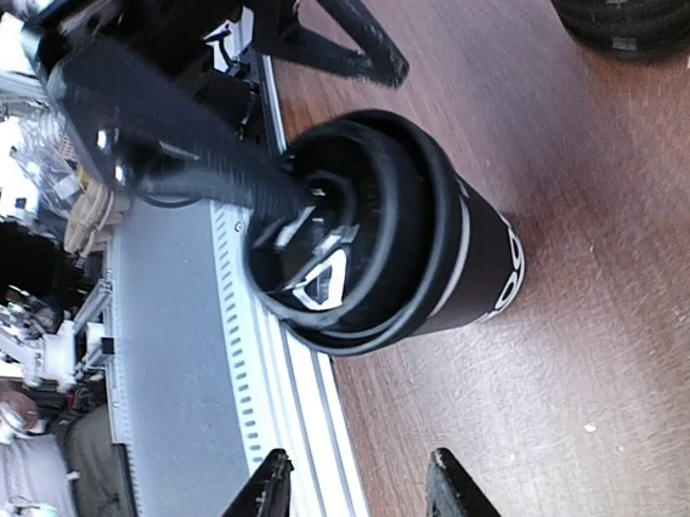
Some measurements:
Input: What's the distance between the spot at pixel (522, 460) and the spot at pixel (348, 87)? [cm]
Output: Approx. 29.5 centimeters
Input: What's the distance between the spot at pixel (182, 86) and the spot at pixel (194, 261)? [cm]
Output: Approx. 32.6 centimeters
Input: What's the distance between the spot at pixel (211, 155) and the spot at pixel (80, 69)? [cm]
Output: Approx. 4.4 centimeters
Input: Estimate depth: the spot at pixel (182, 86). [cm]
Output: Approx. 14.8 centimeters
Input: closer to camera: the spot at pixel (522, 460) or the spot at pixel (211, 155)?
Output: The spot at pixel (211, 155)
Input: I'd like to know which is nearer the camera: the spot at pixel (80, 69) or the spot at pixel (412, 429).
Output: The spot at pixel (80, 69)
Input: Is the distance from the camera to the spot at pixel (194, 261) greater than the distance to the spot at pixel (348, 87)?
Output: Yes
